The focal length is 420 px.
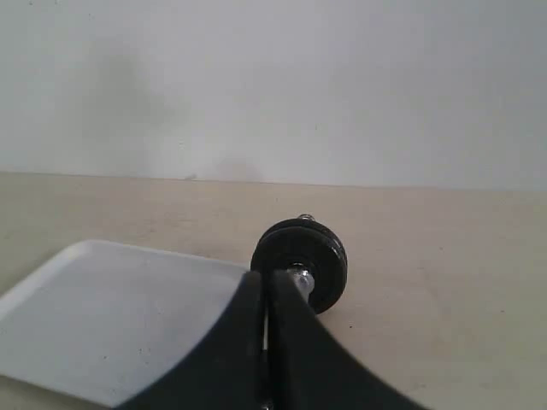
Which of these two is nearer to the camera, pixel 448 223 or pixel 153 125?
pixel 448 223

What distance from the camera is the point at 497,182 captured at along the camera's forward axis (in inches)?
25.78

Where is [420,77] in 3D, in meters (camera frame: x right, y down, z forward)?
(0.209, -0.154, 0.597)

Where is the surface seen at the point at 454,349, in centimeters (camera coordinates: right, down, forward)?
(16.2, 14.5, 37.7)

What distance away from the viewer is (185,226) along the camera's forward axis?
0.583 metres

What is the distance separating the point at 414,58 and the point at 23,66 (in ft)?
1.953

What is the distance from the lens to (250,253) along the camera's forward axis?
519 millimetres

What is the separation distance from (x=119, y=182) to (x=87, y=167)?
2.63 inches

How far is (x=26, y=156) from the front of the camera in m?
0.748

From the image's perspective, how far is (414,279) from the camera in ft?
1.542

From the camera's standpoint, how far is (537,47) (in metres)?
0.560

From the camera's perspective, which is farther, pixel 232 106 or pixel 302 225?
pixel 232 106

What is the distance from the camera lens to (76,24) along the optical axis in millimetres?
628

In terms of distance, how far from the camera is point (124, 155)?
72.0 cm

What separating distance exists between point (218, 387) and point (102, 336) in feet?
1.251

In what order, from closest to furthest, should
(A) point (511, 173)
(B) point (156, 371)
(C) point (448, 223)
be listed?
1. (B) point (156, 371)
2. (C) point (448, 223)
3. (A) point (511, 173)

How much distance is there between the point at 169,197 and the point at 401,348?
0.421m

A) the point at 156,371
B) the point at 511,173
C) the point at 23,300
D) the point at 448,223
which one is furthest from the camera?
the point at 511,173

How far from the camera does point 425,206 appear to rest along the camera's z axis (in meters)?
0.629

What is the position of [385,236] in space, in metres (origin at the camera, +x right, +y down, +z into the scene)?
(0.149, 0.065, 0.553)

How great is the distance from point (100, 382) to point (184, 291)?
0.123 metres

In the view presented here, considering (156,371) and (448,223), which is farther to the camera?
(448,223)

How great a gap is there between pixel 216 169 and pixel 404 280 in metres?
0.365
